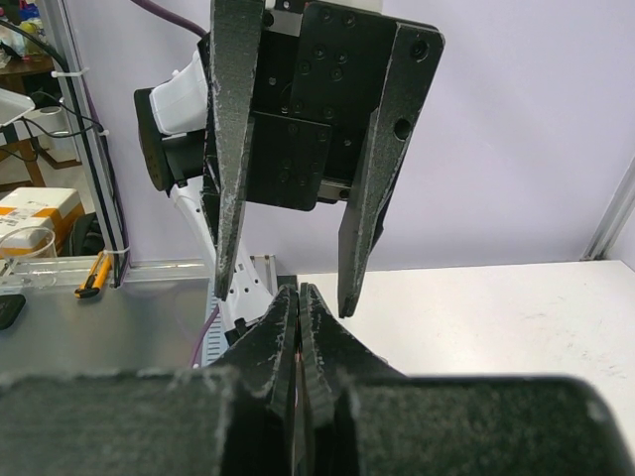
Of the surface at (225,69) and the surface at (77,239), is the latter farther from the camera?
(1) Yes (2) No
1
What depth would a depth sensor at the camera report for the surface at (504,124)?
(1) 0.76 metres (2) 0.51 metres
1
Depth to the surface at (527,55), please.
(1) 0.22 metres (2) 0.70 metres (3) 1.23 metres (4) 0.39 metres
2
Report the depth value at the surface at (596,123).
(1) 0.79 metres (2) 1.70 metres (3) 3.68 metres
1
What's the depth to the surface at (3,59)?
(1) 0.91 metres (2) 1.96 metres (3) 9.12 metres (4) 4.23 metres
2
